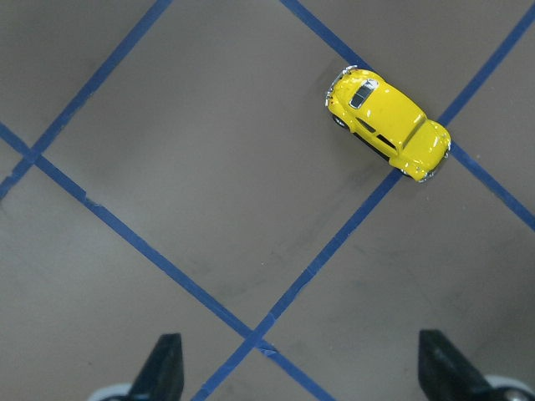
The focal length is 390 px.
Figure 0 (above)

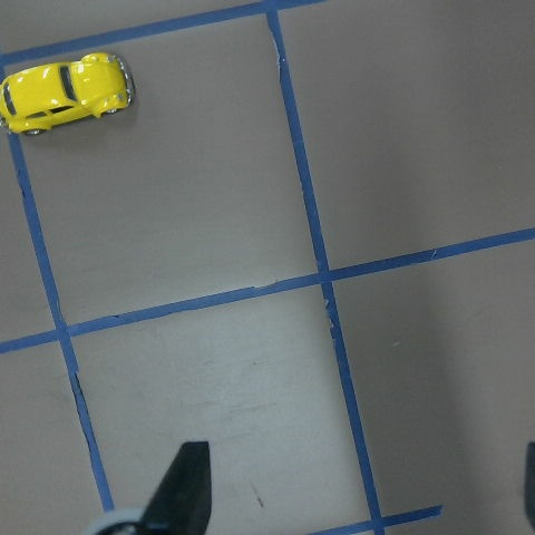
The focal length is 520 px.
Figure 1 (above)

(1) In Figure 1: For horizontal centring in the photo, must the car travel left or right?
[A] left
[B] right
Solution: B
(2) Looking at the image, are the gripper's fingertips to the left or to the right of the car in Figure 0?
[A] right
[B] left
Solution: B
